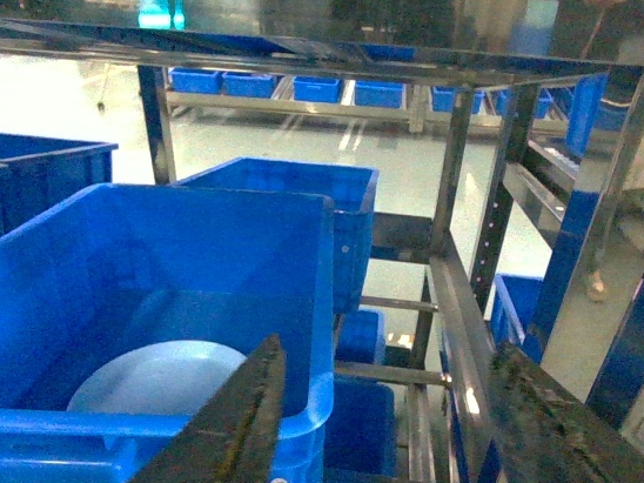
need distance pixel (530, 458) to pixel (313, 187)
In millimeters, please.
About 1072 mm apart.
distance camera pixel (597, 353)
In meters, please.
Close to 0.281 m.
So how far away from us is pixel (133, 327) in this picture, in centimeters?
The depth is 62.9 cm.
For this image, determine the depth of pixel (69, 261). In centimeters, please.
Somewhere near 58.1 cm.
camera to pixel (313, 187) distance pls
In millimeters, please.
Around 1136 mm.
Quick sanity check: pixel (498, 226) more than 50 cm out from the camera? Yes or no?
yes
